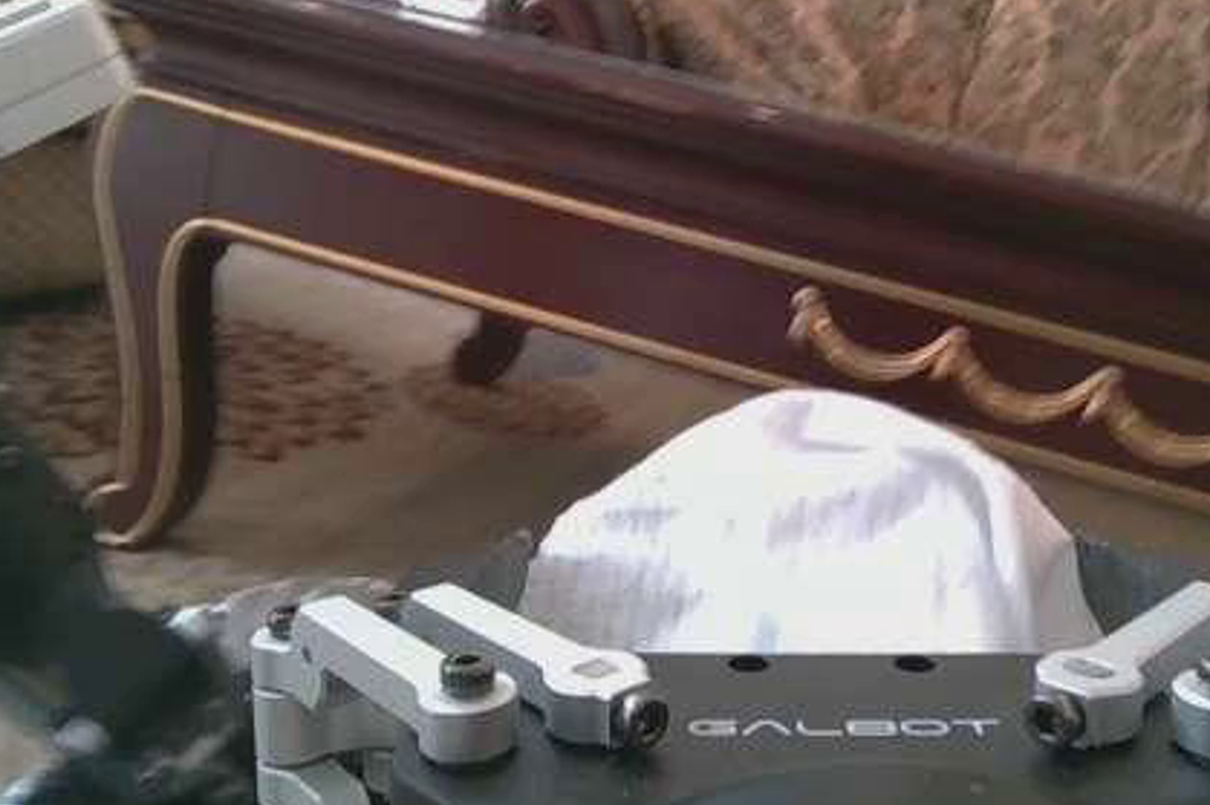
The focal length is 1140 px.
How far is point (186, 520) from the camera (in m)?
1.073
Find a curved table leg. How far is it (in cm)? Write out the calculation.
Position in the image: (157, 151)
Edges: (151, 541), (162, 109)
Size in pixels = sqrt((162 - 151)^2 + (541 - 109)^2) = 432 px
Physical size: about 38.2 cm
Distance from the camera = focal length * physical size / size in pixels = 1140 * 38.2 / 432 = 100.8 cm
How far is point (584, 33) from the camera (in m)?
2.011
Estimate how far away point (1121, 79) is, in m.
2.424
